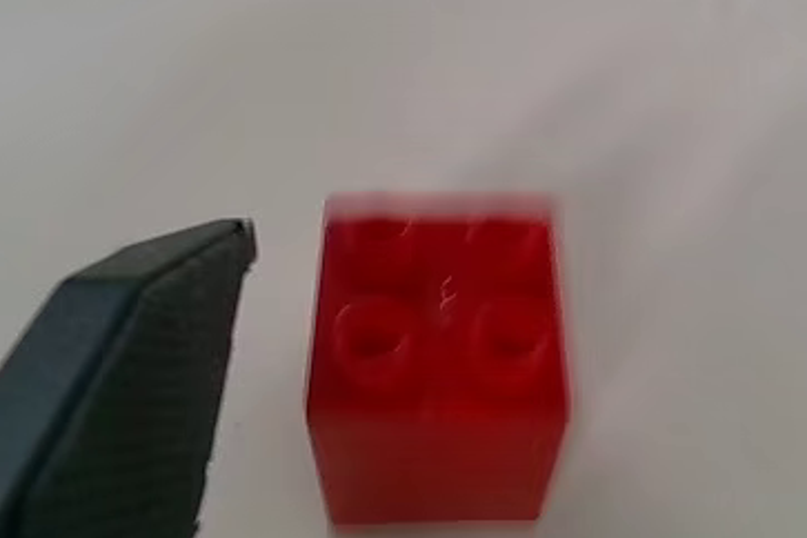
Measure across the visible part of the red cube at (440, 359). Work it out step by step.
True span ≈ 3.1 cm
Edge pixels: (313, 363), (566, 357)
Apparent span = √((566 − 313)² + (363 − 357)²) = 253 px
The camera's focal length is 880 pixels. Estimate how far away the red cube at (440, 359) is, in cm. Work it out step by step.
Depth = focal length × true span / apparent span = 880 × 3.1 / 253 = 10.8 cm
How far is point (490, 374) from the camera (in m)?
0.104
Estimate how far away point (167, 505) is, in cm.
7.5
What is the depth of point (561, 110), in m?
0.187
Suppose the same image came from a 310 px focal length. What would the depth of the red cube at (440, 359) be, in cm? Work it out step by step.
Depth = focal length × true span / apparent span = 310 × 3.1 / 253 = 3.8 cm
